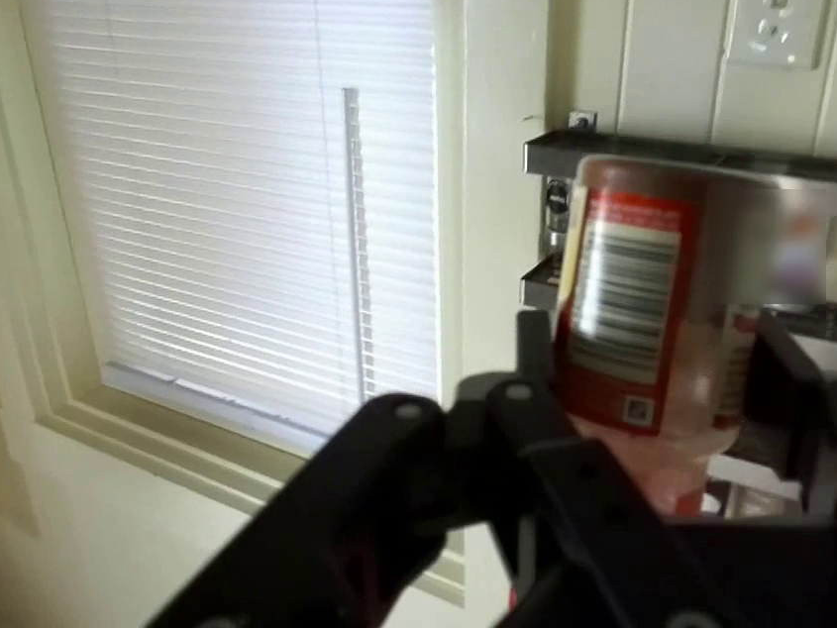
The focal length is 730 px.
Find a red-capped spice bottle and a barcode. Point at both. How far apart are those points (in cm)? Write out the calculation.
Red-capped spice bottle: at (675, 223), depth ≈ 13.3 cm
Barcode: at (626, 267), depth ≈ 13.7 cm
Difference in the image plane ≈ 1.2 cm
Depth difference = 13.7 − 13.3 = 0.4 cm
Distance = √(difference in the image plane² + depth difference²) = √(1.2² + 0.4²) = 1.3 cm
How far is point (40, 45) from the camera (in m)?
1.118
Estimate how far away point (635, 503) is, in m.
0.090
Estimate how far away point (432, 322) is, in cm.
92.0
